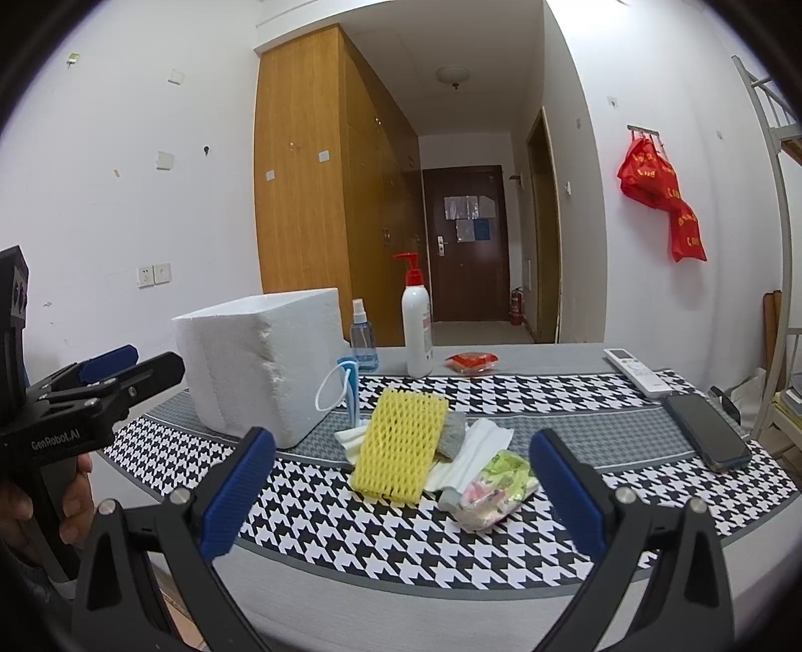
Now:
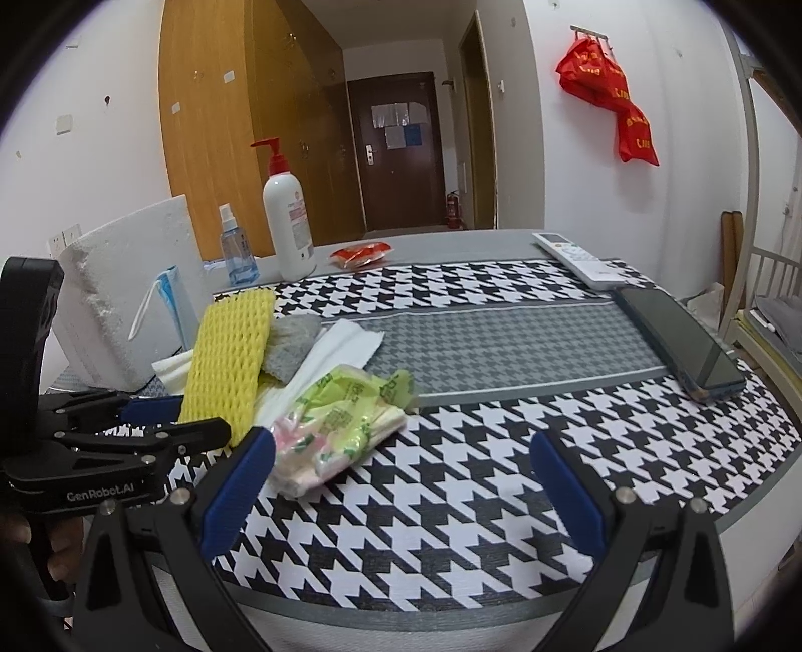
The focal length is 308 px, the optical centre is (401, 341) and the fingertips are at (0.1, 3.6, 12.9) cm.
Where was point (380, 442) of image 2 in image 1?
[524, 499]
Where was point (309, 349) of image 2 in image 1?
[464, 437]
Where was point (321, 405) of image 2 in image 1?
[496, 474]
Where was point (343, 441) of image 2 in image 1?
[511, 495]
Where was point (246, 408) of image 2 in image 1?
[424, 475]
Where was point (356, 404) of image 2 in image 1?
[516, 474]
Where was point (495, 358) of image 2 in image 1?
[586, 449]
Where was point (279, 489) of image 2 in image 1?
[461, 527]
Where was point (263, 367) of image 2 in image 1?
[437, 448]
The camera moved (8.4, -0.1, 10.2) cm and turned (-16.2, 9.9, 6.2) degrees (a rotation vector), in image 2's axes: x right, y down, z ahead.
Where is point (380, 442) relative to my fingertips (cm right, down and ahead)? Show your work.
Match in image 1: (524, 499)
Lens distortion: too large to triangulate
Depth by eye ≈ 16.1 cm
Right of the camera ≈ -1.1 cm
Down from the camera ≈ 5.5 cm
Offset = (right, down, depth) - fingertips = (-1.1, 5.5, 16.1) - (0.1, 3.6, 12.9) = (-1.2, 1.9, 3.2) cm
Is that point where the fingertips would close? no
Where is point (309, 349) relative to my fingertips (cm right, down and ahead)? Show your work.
Match in image 1: (464, 437)
Lens distortion: too large to triangulate
Depth by eye ≈ 21.8 cm
Right of the camera ≈ -6.7 cm
Down from the camera ≈ 0.6 cm
Offset = (right, down, depth) - fingertips = (-6.7, 0.6, 21.8) - (0.1, 3.6, 12.9) = (-6.8, -3.0, 8.9) cm
Is that point where the fingertips would close? no
